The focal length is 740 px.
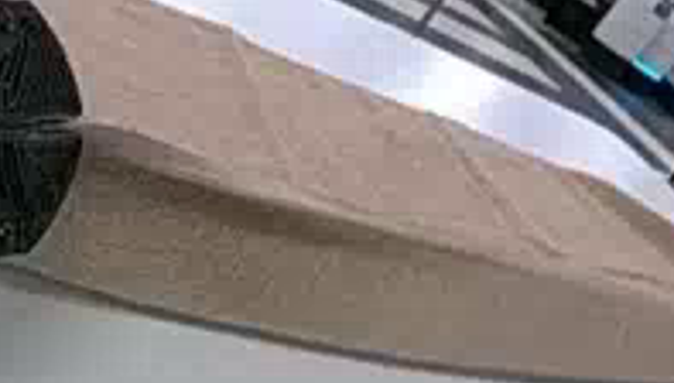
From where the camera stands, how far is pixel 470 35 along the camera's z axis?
18.556 ft

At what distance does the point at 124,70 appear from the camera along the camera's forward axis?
0.37m

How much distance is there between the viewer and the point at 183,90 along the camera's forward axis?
39.6 centimetres

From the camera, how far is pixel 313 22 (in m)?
0.65

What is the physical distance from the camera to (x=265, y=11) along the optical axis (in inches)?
23.50

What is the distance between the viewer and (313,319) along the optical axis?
299mm
